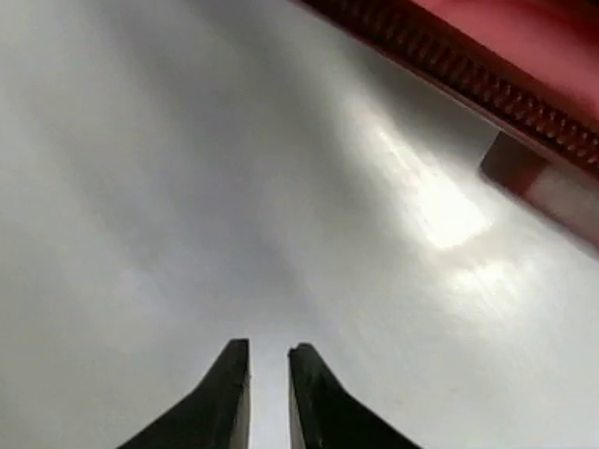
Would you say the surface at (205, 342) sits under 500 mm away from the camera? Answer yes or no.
yes
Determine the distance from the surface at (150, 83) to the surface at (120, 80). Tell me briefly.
Estimated: 10 mm.
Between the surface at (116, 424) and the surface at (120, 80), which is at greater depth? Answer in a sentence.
I think the surface at (116, 424).
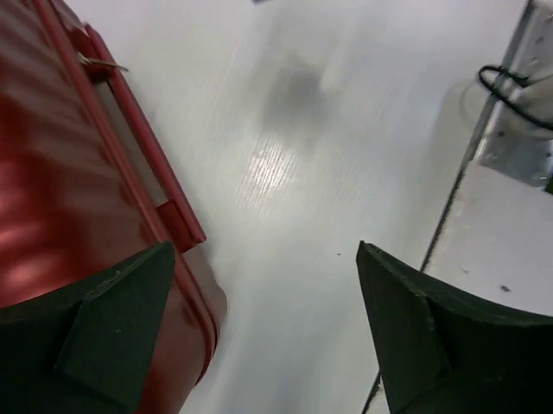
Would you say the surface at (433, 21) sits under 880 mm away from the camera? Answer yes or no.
yes
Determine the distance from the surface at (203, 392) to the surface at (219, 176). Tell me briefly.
Estimated: 243 mm.
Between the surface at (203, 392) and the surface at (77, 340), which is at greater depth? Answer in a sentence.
I think the surface at (203, 392).
